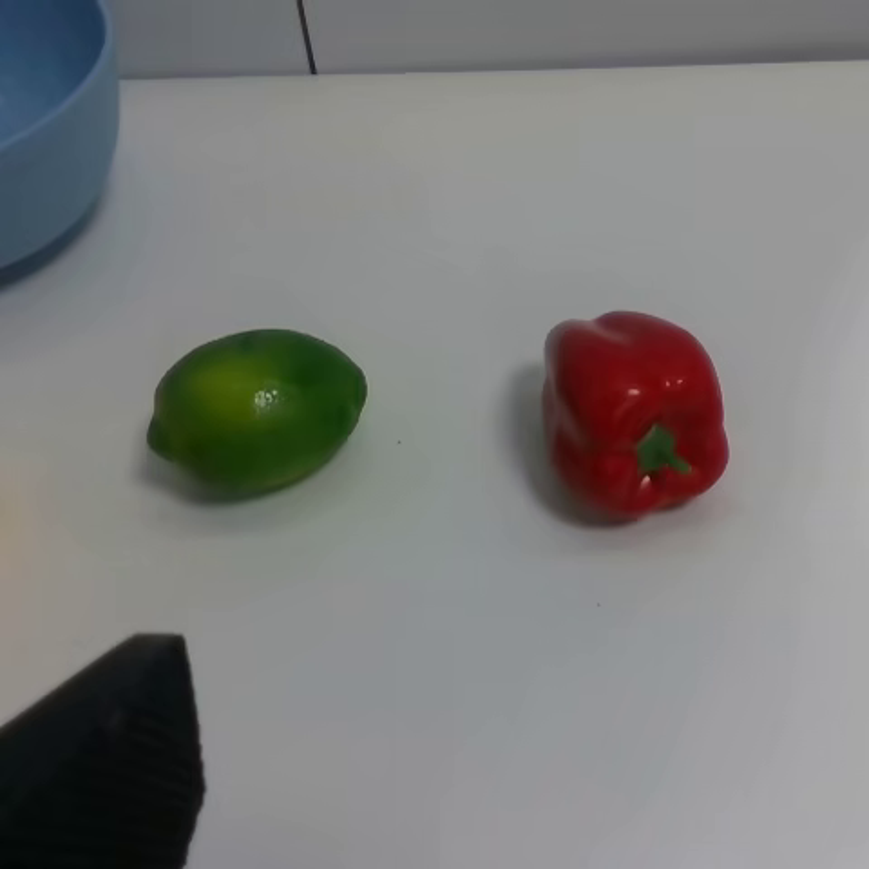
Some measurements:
### How wide is the lime, for grasping purposes (inches)? Return JSON.
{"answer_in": 3.0}

### So how far away from us is the lime in this picture (inches)? Return JSON.
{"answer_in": 16.4}

